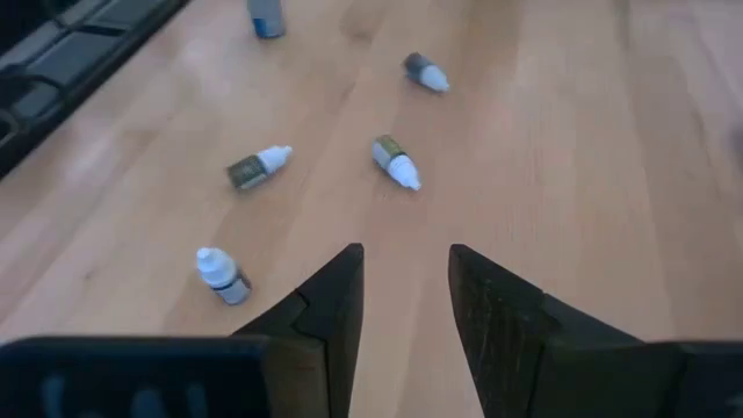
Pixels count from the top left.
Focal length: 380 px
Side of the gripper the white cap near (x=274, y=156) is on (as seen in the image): left
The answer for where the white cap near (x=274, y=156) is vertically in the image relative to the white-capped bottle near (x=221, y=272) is up.
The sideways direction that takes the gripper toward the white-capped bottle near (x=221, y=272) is left.
